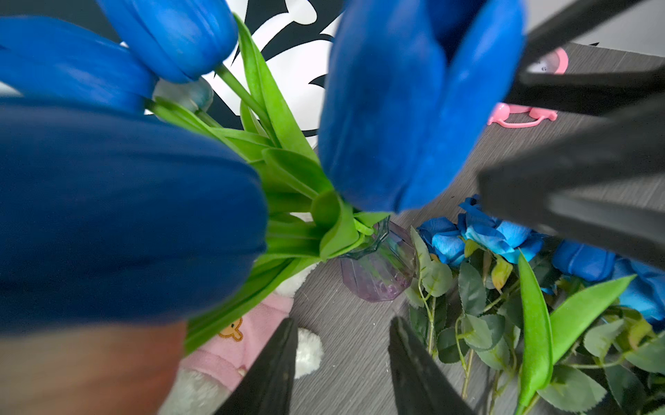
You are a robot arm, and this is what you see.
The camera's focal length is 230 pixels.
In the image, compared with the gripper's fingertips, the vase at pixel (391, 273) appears higher.
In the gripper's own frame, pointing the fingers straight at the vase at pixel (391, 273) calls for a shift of 5 centimeters right and 8 centimeters down.
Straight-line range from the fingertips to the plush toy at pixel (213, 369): 23 centimeters.
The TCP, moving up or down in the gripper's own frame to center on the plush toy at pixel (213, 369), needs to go 17 centimeters down.
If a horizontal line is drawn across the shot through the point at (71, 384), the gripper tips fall above it.
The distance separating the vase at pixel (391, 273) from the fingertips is 15 centimeters.
